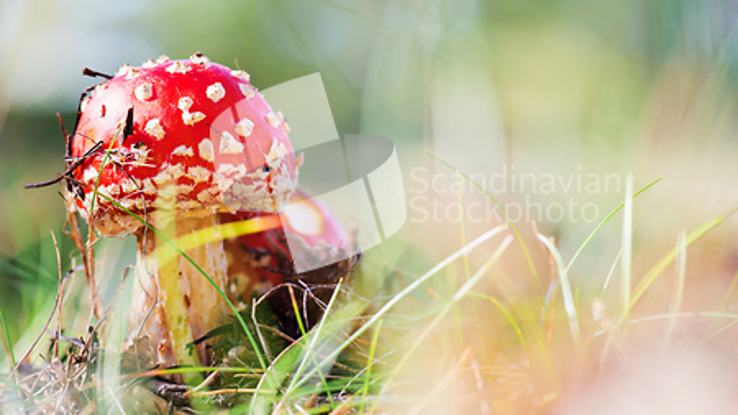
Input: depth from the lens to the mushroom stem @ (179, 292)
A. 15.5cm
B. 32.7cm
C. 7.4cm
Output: A.
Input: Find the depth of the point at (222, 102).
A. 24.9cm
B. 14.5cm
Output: B.
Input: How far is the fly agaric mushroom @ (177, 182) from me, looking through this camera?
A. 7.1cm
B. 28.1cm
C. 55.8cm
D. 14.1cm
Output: D.
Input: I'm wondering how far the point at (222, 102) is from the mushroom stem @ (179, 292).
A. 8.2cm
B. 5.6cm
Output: B.
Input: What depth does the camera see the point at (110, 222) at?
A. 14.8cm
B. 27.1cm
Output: A.
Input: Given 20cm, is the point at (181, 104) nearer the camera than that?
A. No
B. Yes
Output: B.
